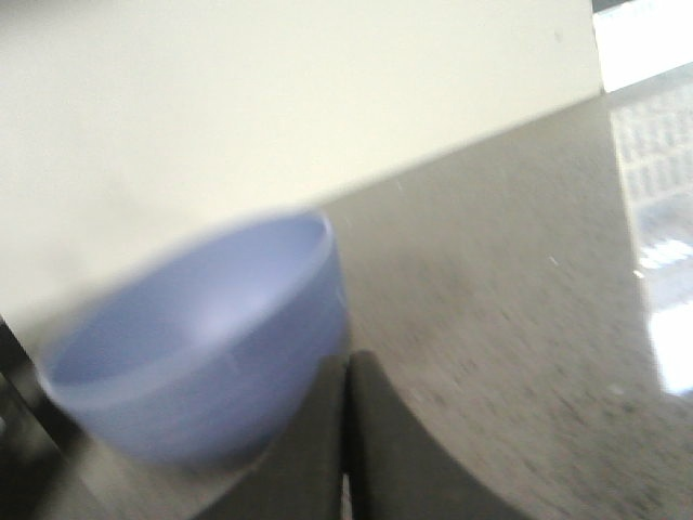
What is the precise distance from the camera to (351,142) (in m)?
0.555

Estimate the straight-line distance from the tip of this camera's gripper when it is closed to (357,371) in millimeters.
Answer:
17

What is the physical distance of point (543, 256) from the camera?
0.311m

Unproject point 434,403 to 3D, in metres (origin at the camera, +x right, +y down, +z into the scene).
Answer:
(0.037, 0.069, 0.236)

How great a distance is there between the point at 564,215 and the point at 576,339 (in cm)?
13.2

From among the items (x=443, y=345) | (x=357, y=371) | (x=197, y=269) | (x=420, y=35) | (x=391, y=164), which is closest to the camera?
(x=357, y=371)

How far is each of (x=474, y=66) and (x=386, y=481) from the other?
1.704 ft

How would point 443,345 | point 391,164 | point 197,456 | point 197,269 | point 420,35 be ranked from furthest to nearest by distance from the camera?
point 391,164 > point 420,35 > point 197,269 > point 443,345 > point 197,456

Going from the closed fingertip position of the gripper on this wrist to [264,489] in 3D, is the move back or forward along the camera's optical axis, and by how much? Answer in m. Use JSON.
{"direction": "back", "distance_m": 0.050}

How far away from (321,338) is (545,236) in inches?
6.86

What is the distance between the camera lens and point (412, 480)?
0.069 metres

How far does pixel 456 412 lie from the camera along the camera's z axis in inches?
8.90

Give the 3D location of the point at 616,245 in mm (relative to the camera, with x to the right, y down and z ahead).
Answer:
(146, -2, 293)

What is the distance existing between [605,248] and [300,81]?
0.345m

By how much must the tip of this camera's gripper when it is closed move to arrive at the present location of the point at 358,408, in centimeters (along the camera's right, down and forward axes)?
(0.1, -0.5, -2.8)

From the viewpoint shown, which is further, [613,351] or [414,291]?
[414,291]

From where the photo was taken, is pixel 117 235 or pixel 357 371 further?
pixel 117 235

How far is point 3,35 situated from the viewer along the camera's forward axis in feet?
1.655

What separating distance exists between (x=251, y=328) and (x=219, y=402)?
33 millimetres

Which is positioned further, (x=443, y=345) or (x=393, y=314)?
(x=393, y=314)

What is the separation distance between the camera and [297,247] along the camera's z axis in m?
0.316

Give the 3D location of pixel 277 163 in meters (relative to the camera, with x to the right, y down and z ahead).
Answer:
(-0.077, -0.091, 0.561)

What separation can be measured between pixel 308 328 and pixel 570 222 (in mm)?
200

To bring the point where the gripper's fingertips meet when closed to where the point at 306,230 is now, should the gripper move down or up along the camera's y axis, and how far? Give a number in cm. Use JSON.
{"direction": "up", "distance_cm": 4.2}

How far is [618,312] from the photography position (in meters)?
0.244

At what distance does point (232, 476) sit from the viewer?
0.247m

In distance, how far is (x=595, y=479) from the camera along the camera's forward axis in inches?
6.92
